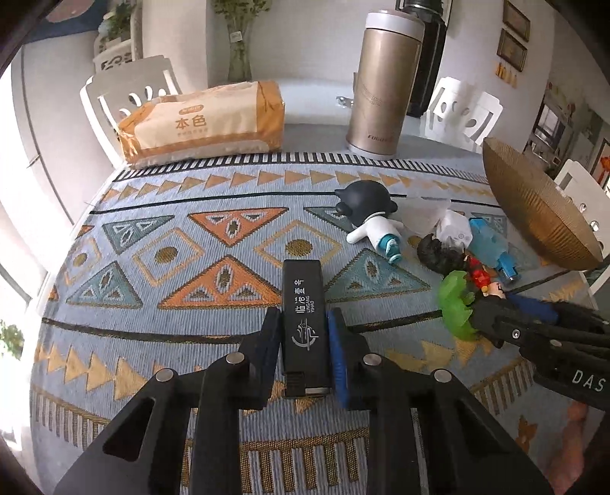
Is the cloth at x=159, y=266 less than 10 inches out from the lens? yes
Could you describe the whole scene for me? A black gripper reaches over a table covered with a patterned cloth, with a small black rectangular object between its jaws. Small toys and trinkets sit to the right, and a tissue pack, a metallic flask and a brown bowl are further back. White chairs stand around the table in a bright room.
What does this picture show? A black robotic gripper is positioned around a small black object on a table with a geometric-patterned cloth, near some toys and household items.
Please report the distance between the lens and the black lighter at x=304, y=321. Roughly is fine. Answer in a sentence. It's 5 inches away.
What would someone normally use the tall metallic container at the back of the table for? Holding drinks
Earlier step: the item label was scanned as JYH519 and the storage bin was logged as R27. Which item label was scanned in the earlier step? JYH519
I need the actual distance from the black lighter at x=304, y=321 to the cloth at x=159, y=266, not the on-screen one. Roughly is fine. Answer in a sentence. The distance is about 4 inches.
